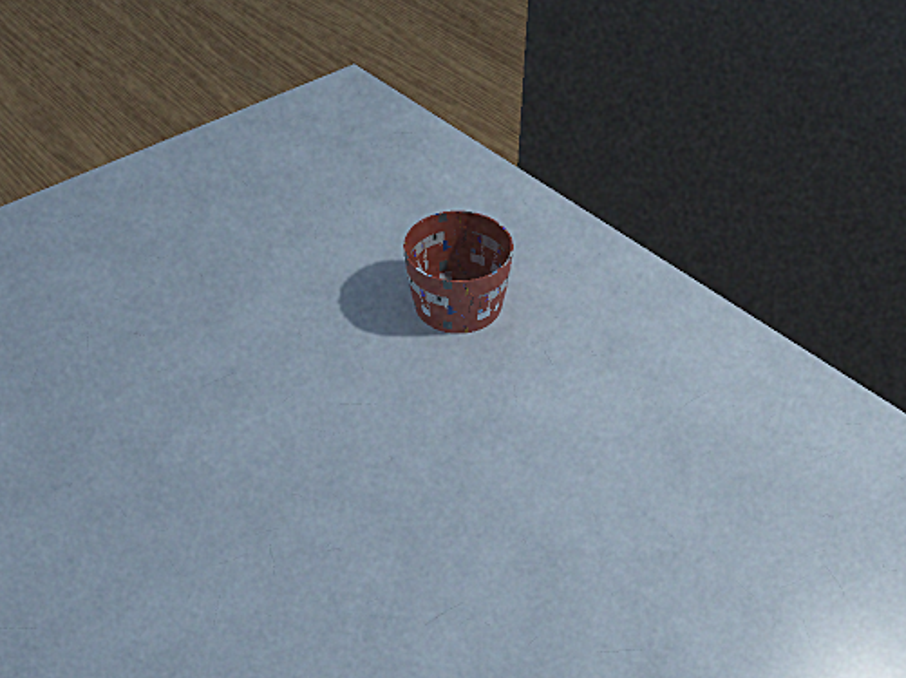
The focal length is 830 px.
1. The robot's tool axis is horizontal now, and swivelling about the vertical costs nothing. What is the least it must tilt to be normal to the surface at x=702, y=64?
0°.
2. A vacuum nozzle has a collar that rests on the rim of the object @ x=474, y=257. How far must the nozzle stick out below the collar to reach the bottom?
64 mm.
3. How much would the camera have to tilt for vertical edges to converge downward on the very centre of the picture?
44°.
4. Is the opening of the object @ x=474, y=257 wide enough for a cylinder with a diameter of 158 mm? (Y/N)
N.
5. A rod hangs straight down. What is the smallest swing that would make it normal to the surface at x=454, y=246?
84°.
